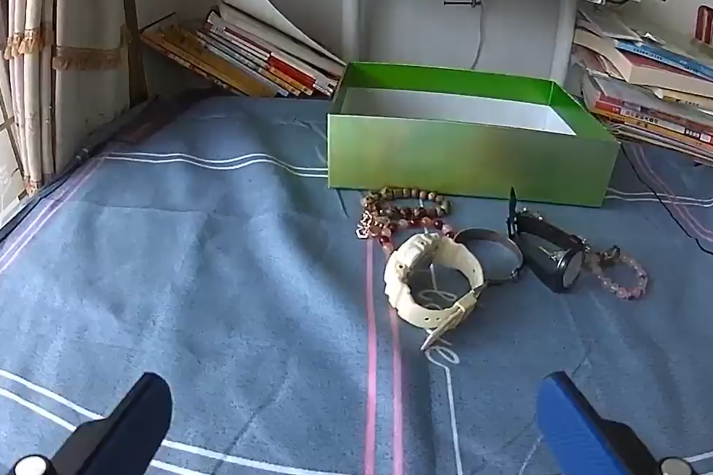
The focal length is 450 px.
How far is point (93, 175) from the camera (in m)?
0.441
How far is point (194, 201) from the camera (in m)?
0.397
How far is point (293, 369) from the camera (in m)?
0.249
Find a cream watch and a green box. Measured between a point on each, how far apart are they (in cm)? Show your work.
Cream watch: pixel (421, 251), depth ~ 27.8 cm
Green box: pixel (442, 130), depth ~ 36.9 cm
Offset across the image ~ 10.9 cm
Depth offset = 36.9 - 27.8 = 9.1 cm
Total distance = sqrt(offset across the image**2 + depth offset**2) = sqrt(10.9**2 + 9.1**2) = 14.2 cm
